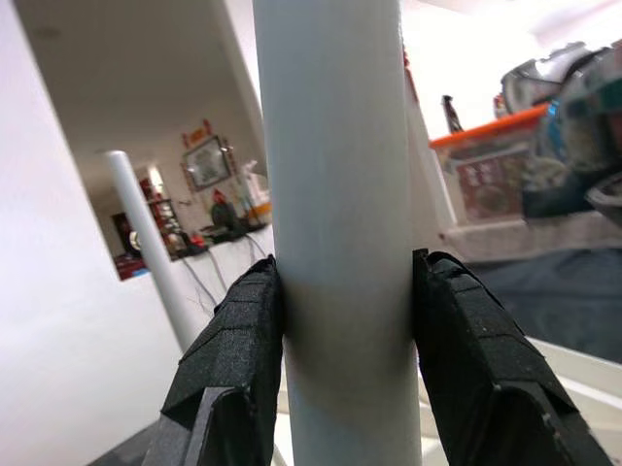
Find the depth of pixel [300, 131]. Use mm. 81 mm
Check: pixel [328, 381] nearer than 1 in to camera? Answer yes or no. no
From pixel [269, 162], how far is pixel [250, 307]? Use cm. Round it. 3 cm
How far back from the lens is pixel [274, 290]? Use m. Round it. 0.09 m
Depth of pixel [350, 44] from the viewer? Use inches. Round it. 3 in
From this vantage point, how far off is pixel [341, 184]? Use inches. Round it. 3 in
